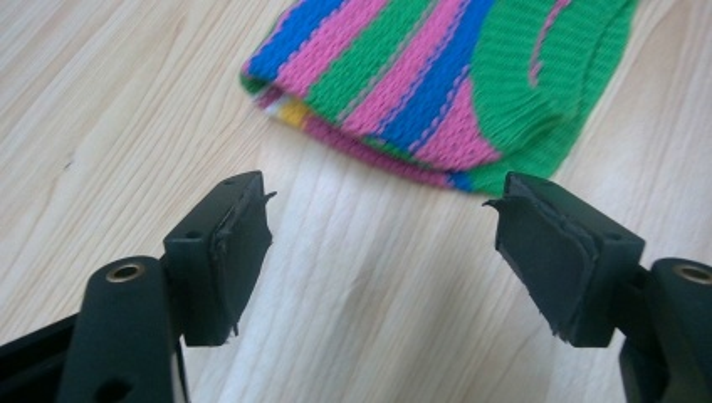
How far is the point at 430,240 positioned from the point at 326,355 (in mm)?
55

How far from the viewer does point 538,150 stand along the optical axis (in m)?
0.134

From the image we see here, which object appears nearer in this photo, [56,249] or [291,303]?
[291,303]

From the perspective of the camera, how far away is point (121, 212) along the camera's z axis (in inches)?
6.66

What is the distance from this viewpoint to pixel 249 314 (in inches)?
5.48

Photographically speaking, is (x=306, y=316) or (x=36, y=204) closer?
(x=306, y=316)

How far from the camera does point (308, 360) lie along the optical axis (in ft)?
0.424

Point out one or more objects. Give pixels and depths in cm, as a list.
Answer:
- knit [454,83]: 13.9 cm

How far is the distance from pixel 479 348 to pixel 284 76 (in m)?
0.117

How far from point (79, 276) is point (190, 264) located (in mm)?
129

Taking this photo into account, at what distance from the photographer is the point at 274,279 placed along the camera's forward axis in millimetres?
142

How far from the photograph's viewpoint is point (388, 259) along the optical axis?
136 mm

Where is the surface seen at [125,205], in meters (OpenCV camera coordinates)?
(-0.109, 0.002, 0.170)

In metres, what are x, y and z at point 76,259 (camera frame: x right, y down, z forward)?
(-0.127, 0.026, 0.165)

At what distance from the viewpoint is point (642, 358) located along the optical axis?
2.55 inches

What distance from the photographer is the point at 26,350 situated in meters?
0.059

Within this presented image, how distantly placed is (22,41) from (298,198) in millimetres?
234

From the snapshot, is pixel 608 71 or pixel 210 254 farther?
pixel 608 71
